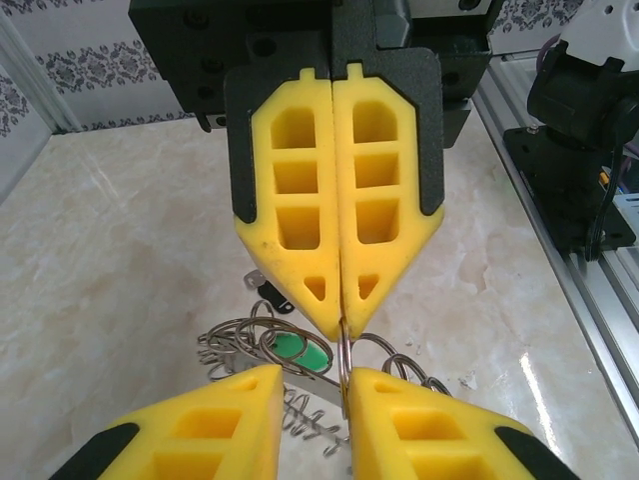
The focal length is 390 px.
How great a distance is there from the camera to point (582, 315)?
1.116 feet

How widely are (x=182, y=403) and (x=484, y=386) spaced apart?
0.30 m

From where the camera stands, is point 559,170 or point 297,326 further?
point 559,170

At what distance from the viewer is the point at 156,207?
519 millimetres

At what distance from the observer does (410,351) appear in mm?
341

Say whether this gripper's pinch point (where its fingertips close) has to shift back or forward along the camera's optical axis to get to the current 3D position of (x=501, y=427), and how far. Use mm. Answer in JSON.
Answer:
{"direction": "back", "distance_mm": 29}

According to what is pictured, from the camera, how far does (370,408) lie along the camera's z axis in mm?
71

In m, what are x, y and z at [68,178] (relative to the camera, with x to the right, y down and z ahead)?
(-0.374, -0.099, 0.596)

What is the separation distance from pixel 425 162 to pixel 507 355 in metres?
0.29

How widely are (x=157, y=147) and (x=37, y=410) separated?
398 mm

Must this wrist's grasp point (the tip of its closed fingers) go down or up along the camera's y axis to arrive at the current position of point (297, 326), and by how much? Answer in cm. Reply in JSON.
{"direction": "down", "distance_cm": 4.4}

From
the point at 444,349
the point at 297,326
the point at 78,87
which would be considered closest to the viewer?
the point at 444,349

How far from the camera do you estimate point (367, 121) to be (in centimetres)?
9.8

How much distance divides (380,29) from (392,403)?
84mm

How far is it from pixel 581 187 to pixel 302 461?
1.259 ft

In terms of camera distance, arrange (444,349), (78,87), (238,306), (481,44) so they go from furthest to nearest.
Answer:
1. (78,87)
2. (238,306)
3. (444,349)
4. (481,44)

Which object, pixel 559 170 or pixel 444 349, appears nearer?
pixel 444 349

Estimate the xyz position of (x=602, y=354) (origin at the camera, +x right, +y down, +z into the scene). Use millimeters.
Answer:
(236, 90, 316)

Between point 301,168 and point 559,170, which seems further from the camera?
point 559,170

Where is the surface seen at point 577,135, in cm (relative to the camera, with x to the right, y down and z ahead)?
(23.8, -9.7, 34.9)

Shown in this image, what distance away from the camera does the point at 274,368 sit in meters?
0.09

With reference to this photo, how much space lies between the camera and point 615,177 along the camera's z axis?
34.9 cm

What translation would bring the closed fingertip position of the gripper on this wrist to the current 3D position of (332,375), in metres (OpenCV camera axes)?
(0.017, 0.079, 0.244)

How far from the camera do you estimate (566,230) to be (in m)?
0.39

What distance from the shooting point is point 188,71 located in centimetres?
11.6

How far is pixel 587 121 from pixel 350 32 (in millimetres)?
335

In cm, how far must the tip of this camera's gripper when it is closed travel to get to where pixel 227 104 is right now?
7.1
